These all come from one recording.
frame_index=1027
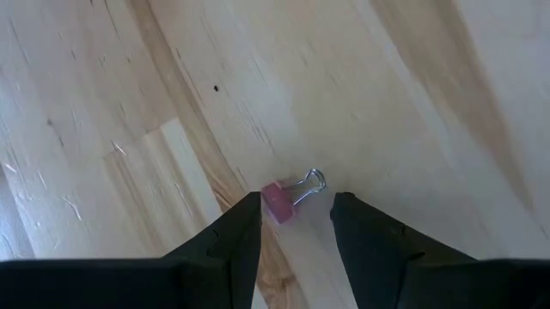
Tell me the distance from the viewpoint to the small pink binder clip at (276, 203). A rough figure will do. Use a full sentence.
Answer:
The distance from the camera to the small pink binder clip at (276, 203) is 0.11 meters.
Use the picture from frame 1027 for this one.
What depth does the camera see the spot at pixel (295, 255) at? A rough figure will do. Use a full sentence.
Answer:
The spot at pixel (295, 255) has a depth from the camera of 0.11 meters.
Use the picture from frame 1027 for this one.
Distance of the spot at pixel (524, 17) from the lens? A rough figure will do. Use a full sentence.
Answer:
The camera is separated from the spot at pixel (524, 17) by 0.10 meters.
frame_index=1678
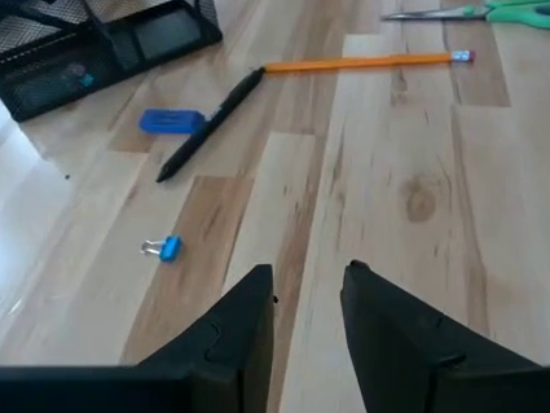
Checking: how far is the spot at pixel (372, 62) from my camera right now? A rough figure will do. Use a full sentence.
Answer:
The depth of the spot at pixel (372, 62) is 0.35 meters.
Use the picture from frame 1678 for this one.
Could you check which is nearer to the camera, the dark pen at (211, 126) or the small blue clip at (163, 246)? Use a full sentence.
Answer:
Between the dark pen at (211, 126) and the small blue clip at (163, 246), the one closer to the camera is the small blue clip.
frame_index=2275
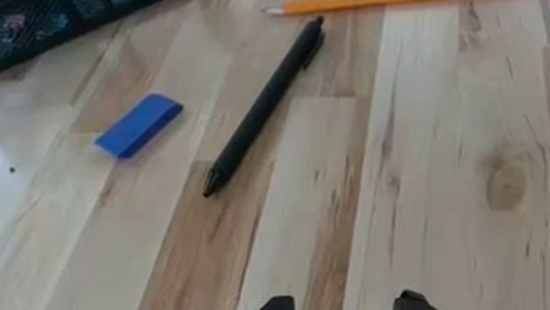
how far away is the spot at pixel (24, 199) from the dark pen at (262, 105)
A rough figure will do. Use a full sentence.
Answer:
Between the dark pen at (262, 105) and the spot at pixel (24, 199), the distance is 0.13 meters.
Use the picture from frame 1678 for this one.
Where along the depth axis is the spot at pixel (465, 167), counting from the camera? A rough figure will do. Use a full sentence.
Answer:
The distance from the camera to the spot at pixel (465, 167) is 0.27 meters.
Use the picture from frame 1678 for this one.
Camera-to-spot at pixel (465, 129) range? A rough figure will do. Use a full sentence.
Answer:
Seen from the camera, the spot at pixel (465, 129) lies at a depth of 0.29 meters.
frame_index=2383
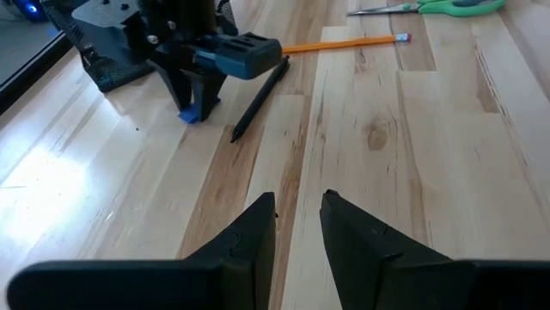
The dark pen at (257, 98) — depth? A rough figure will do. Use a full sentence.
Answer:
From where the picture was taken, the dark pen at (257, 98) is about 0.30 meters away.
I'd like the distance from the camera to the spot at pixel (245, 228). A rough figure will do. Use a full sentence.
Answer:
The spot at pixel (245, 228) sits 0.07 meters from the camera.
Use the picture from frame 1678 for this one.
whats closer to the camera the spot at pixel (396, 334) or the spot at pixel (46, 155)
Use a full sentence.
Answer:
Between the spot at pixel (396, 334) and the spot at pixel (46, 155), the one more in the foreground is the spot at pixel (396, 334).
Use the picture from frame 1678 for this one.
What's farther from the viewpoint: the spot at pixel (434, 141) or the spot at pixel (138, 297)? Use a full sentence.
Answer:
Comparing how far the spot at pixel (434, 141) and the spot at pixel (138, 297) are from the camera, the farther is the spot at pixel (434, 141).
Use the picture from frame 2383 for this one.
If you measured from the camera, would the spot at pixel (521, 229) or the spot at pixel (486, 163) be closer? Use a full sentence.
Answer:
Looking at the spot at pixel (521, 229) and the spot at pixel (486, 163), what sits nearer the lens is the spot at pixel (521, 229).
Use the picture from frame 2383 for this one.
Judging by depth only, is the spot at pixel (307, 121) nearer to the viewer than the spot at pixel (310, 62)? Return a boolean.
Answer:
True
